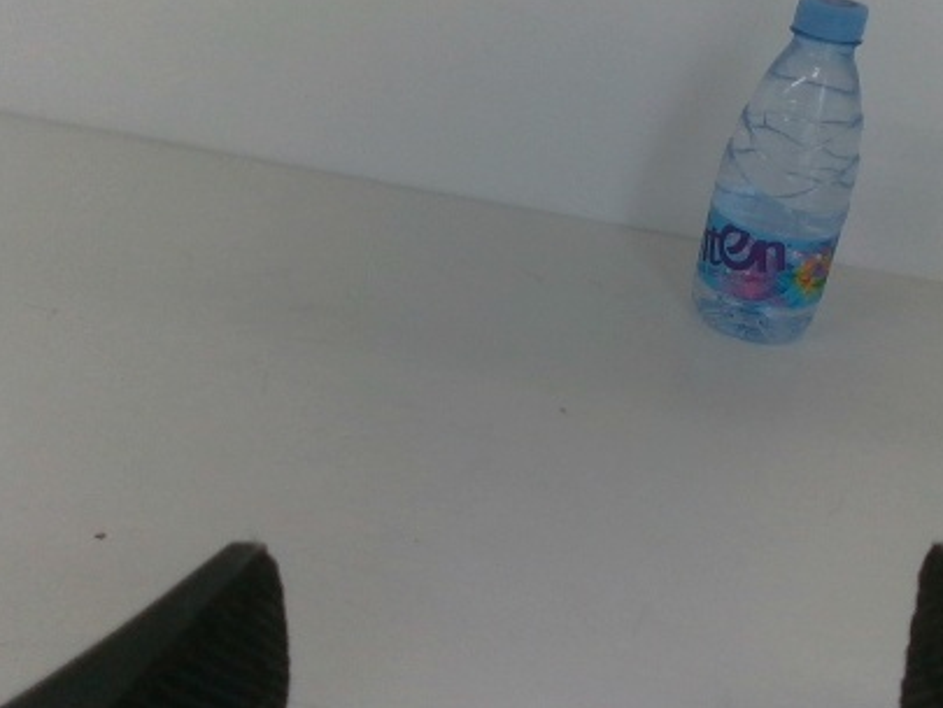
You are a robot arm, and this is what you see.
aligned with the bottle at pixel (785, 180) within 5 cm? nope
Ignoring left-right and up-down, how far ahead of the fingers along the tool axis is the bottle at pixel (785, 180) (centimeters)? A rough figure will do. 39 cm
